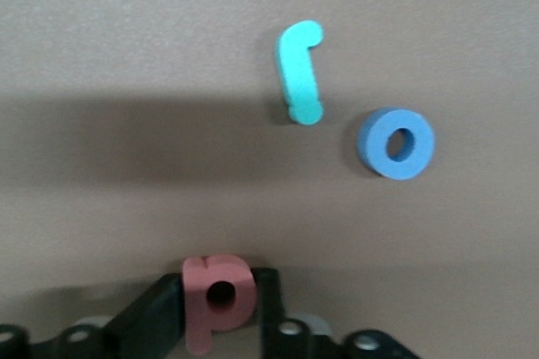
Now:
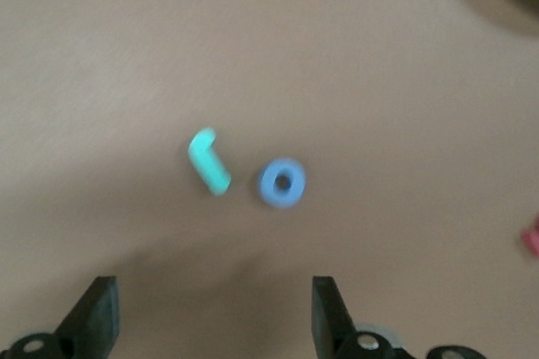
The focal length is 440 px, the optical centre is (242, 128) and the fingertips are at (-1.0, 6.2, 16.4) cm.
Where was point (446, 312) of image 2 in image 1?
out of view
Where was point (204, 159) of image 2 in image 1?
[296, 64]
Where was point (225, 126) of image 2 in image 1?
[338, 28]
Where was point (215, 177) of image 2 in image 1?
[305, 96]
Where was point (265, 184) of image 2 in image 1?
[372, 138]
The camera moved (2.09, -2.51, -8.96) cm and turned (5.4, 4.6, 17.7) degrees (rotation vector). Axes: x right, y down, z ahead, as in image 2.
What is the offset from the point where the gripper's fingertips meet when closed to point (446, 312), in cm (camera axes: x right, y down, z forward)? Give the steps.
Same point in image 1: out of view, so can't triangulate
Depth by eye ~ 27.8 cm
Right of the camera = (x - centre x) * depth / focal length = (446 - 242) * 27.8 / 440 = 12.9 cm
Down from the camera = (y - centre y) * depth / focal length = (312 - 128) * 27.8 / 440 = 11.6 cm
Offset = (right, down, depth) - fingertips = (12.9, 11.6, 27.8) - (-1.0, 6.2, 16.4) = (13.9, 5.4, 11.4) cm
Between the fingers? no
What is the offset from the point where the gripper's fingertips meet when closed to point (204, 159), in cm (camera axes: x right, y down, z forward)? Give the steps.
Same point in image 1: (296, 64)
Lens distortion: small
Without the rotation = (296, 64) rotated by (-5.4, -4.6, -17.7) degrees = (245, 98)
Disparity in y = 98 - 159 = -61 px
Pixels from centre = 98 - 128 = -30 px
Depth = (focal length * move down - pixels from centre * move ahead) / disparity = (440 * (-2.51) - (-30) * (-8.96)) / (-61) = (-1104.4 - 268.8) / (-61) = -1373.2 / (-61) = 22.5 cm
Right of the camera = (x - centre x) * depth / focal length = (204 - 242) * 22.5 / 440 = -1.9 cm
Down from the camera = (y - centre y) * depth / focal length = (159 - 128) * 22.5 / 440 = 1.6 cm
Offset = (right, down, depth) - fingertips = (-1.9, 1.6, 22.5) - (-1.0, 6.2, 16.4) = (-0.9, -4.6, 6.1) cm
Between the fingers? no
